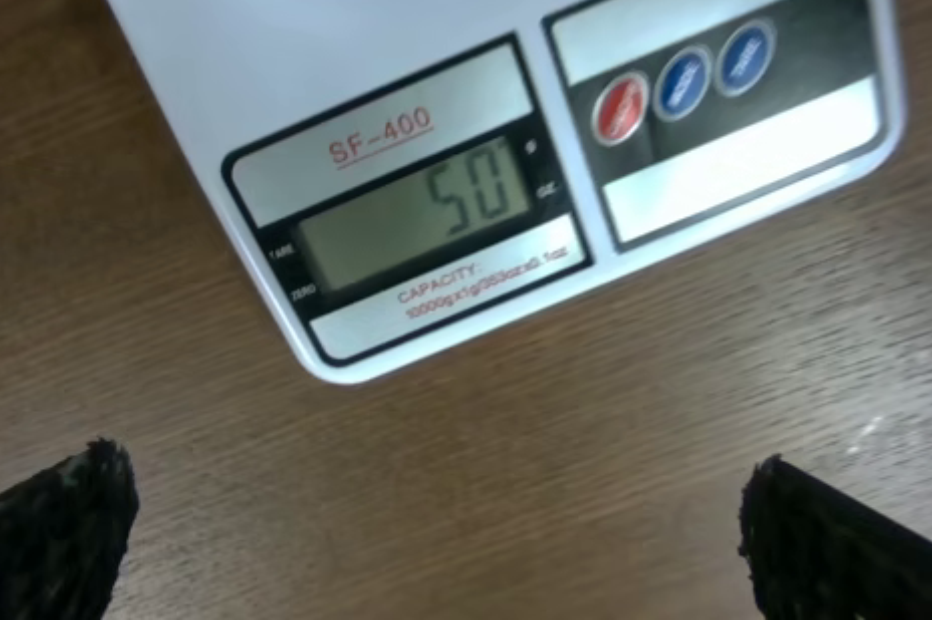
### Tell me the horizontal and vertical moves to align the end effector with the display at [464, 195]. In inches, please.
right 0.1 inches, up 0.8 inches

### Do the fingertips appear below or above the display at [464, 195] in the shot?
below

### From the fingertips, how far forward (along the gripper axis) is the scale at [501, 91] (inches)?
2.7 inches

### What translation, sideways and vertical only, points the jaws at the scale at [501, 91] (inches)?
right 0.4 inches, up 1.7 inches

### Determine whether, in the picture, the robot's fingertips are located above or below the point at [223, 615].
above

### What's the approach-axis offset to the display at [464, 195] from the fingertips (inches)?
2.6 inches

